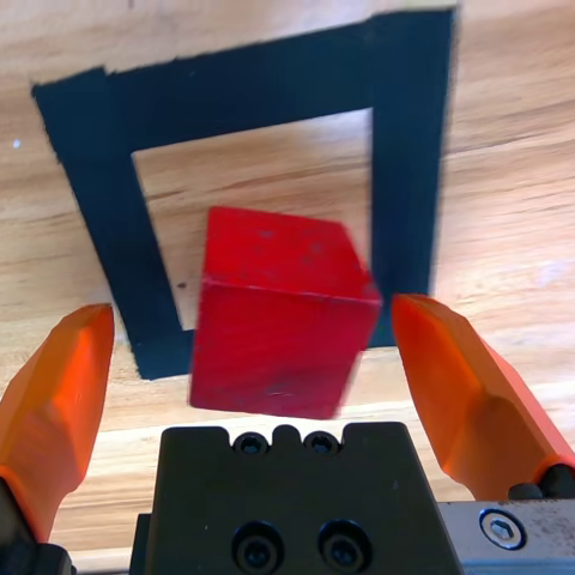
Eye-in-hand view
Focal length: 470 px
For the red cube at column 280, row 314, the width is 40 millimeters.
